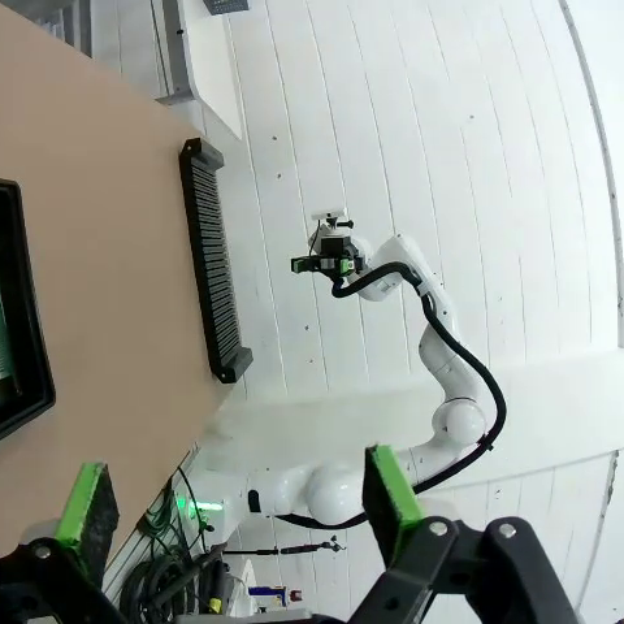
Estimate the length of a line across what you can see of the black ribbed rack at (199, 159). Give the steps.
Physical span ~ 47.4 cm
Opposite edges: (197, 139), (233, 383)
Apparent span = sqrt((233 - 197)**2 + (383 - 139)**2) = 247 px
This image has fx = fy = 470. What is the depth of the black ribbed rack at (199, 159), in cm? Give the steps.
Distance from the camera = focal length * physical span / apparent span = 470 * 47.4 / 247 = 90.2 cm
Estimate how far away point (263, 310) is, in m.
2.133
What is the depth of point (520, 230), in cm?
186.8
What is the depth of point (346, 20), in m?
1.846
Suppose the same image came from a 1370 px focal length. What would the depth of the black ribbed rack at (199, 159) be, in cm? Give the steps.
Distance from the camera = focal length * physical span / apparent span = 1370 * 47.4 / 247 = 262.9 cm
